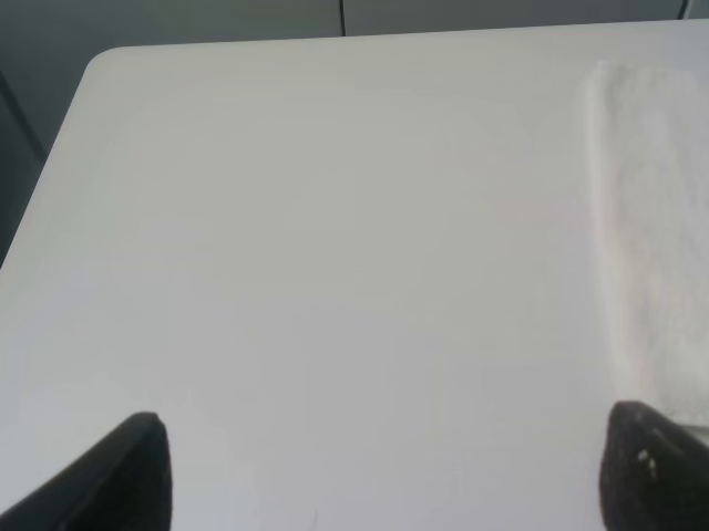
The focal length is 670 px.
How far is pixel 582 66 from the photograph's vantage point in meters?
0.616

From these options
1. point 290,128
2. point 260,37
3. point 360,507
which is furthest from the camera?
point 260,37

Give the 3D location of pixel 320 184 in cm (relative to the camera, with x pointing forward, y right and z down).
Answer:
(53.5, -2.6, -6.2)

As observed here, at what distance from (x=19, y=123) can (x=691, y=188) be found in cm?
85.3

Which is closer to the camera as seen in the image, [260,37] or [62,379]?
[62,379]

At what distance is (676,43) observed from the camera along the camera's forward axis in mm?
630

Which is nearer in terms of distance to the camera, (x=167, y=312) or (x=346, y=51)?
(x=167, y=312)

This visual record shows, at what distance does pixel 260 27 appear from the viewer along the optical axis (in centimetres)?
77.4

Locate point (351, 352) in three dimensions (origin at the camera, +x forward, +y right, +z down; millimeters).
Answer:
(434, -1, 58)

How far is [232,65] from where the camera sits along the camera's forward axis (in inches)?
25.32

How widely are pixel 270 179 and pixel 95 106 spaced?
0.638 feet

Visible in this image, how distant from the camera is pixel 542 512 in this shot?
365 millimetres

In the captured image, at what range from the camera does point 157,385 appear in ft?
1.393

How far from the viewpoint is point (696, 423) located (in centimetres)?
39.4

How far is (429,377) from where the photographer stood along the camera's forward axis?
419mm

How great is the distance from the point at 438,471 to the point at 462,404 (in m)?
0.046

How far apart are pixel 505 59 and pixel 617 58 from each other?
0.100 meters

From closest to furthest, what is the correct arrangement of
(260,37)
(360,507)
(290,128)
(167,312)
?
(360,507)
(167,312)
(290,128)
(260,37)

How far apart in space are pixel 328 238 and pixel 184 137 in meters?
0.174

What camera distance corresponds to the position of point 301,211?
517mm

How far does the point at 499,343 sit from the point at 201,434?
193 mm

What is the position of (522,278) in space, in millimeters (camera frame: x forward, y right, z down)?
(467, 117, 11)

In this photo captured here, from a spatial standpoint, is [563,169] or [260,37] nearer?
[563,169]
